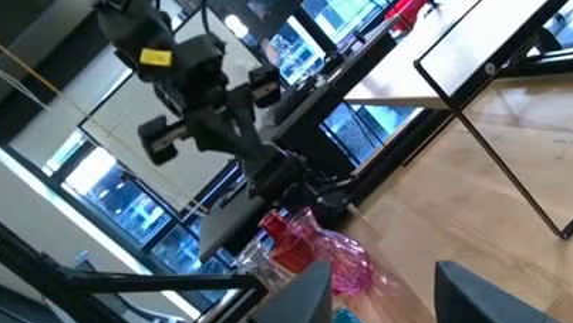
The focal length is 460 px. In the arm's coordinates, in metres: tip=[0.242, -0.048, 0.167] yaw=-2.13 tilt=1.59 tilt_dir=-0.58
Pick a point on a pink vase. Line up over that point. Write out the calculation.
Pink vase: pixel (339, 249)
Spot straight below the gripper: below the picture
Error right in the picture: about -0.133 m
Error up in the picture: about 0.403 m
Picture right, in the arm's axes = (cos(yaw), sin(yaw)) = (cos(-2.13), sin(-2.13)) = (-0.531, -0.848)
Picture up, in the arm's axes = (-sin(yaw), cos(yaw)) = (0.848, -0.531)
Move = error right * picture right + error up * picture up = -0.133 * (-0.531, -0.848) + 0.403 * (0.848, -0.531) = (0.412, -0.101) m
Target = tip + move = (0.242, -0.048) + (0.412, -0.101) = (0.654, -0.149) m
Distance to move = sqrt(0.412^2 + (-0.101)^2) = 0.424 m
Lined up before moving (within 0.02 m)? 0.424 >= 0.02, so no
